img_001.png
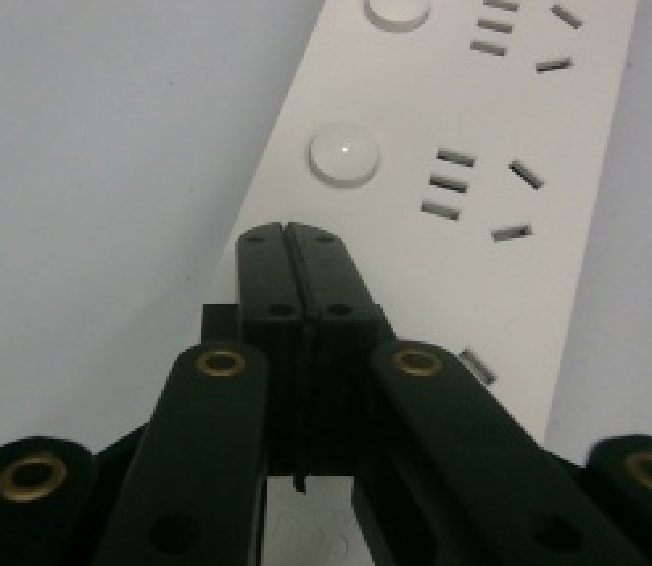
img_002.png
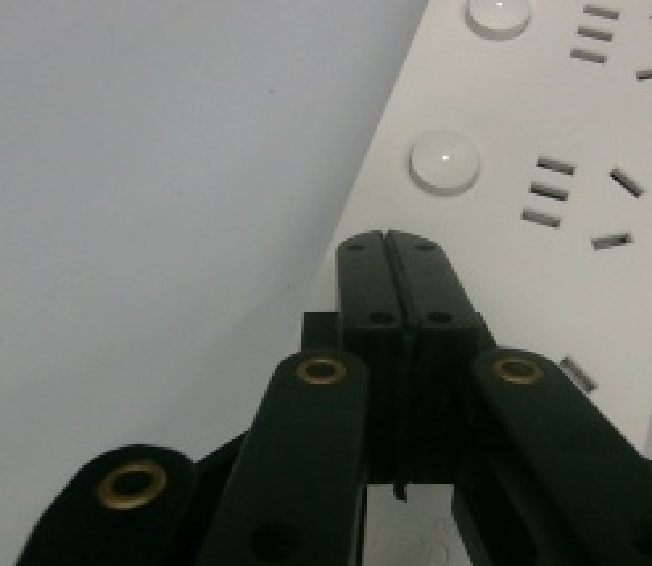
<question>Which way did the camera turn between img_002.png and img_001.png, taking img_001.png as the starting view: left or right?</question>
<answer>Left.</answer>
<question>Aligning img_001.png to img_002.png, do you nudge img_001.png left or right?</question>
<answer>Right.</answer>
